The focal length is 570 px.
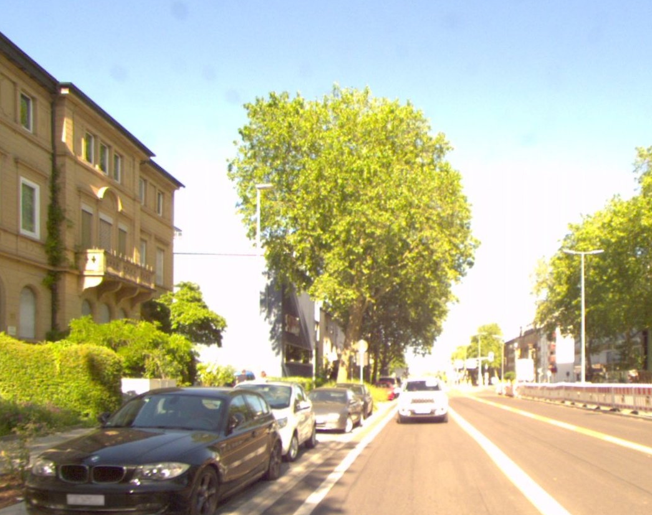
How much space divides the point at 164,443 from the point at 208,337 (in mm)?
24326

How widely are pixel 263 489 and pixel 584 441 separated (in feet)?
28.7

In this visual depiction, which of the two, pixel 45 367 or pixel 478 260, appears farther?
pixel 478 260

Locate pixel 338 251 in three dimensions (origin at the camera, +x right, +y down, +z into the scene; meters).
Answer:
(0.98, -0.21, 34.35)

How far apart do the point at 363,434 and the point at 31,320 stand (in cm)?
1274

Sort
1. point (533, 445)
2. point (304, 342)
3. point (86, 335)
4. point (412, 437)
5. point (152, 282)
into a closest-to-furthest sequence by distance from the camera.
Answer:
1. point (533, 445)
2. point (412, 437)
3. point (86, 335)
4. point (152, 282)
5. point (304, 342)

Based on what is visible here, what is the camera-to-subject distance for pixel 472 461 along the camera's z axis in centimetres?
1030

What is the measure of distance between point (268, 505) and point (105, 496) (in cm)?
242

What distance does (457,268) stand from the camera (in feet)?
125

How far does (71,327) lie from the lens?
21921 millimetres

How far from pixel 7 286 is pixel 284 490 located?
1583 cm

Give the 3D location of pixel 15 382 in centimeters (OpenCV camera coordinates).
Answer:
(-833, 357, 1683)

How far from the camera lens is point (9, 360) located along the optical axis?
1691 centimetres

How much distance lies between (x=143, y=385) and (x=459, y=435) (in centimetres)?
1056

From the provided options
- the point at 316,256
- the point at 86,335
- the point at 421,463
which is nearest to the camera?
the point at 421,463

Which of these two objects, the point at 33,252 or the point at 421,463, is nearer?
the point at 421,463

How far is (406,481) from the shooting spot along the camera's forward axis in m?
8.53

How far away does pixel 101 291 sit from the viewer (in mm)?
24828

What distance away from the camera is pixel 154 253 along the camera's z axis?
31.2 metres

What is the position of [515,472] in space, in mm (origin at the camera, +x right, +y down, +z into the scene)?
(3268, 3635, 8903)

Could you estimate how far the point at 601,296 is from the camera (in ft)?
152

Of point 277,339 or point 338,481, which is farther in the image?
point 277,339

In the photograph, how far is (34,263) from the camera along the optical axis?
2199 cm
